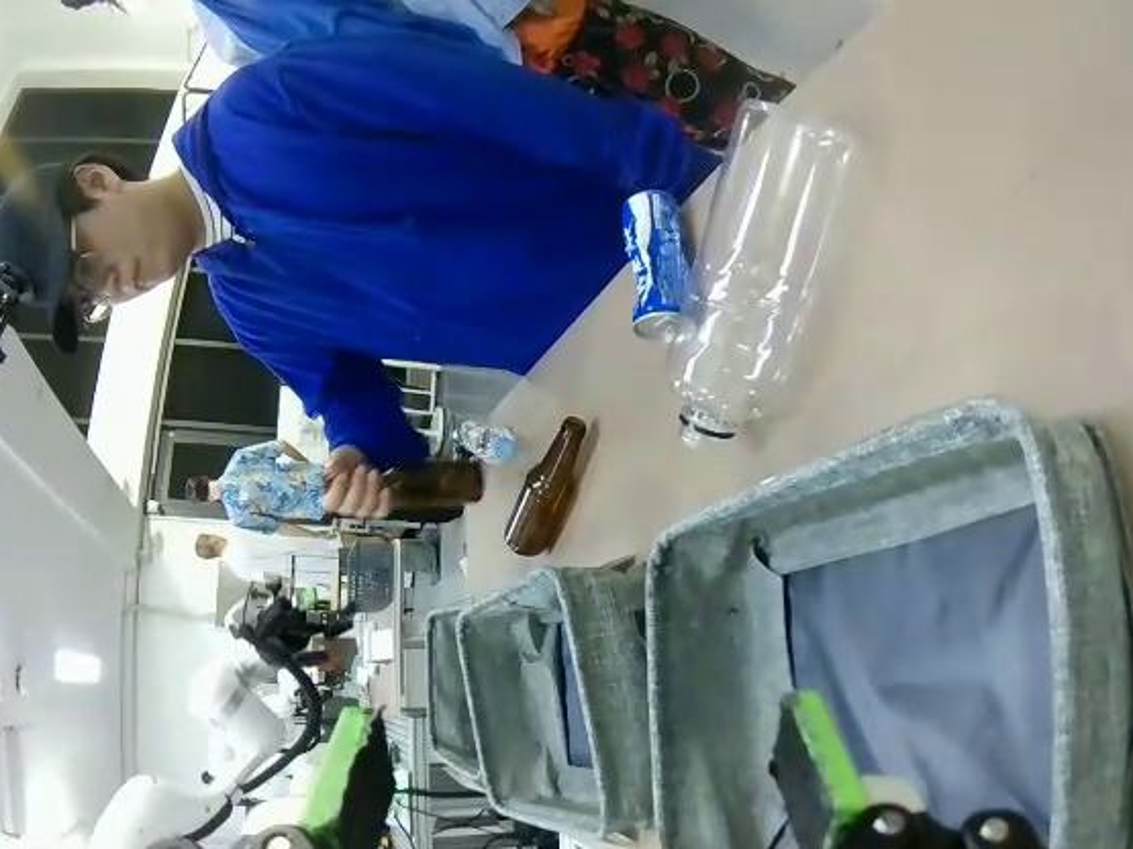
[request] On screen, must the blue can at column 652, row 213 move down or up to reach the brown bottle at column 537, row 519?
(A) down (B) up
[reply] A
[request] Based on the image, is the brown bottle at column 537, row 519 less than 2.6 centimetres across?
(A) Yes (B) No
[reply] B
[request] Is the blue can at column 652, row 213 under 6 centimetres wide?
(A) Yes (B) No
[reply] A
